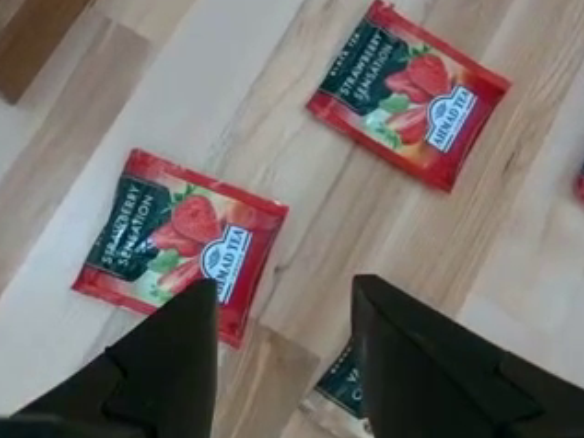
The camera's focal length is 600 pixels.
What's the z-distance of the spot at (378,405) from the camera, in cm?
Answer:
9.4 cm
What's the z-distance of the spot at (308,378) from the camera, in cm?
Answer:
25.8 cm
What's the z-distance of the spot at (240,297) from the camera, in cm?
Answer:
25.6 cm
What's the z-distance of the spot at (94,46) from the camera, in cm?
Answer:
26.1 cm
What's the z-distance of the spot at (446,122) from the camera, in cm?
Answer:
27.9 cm
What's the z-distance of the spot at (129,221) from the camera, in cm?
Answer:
25.0 cm
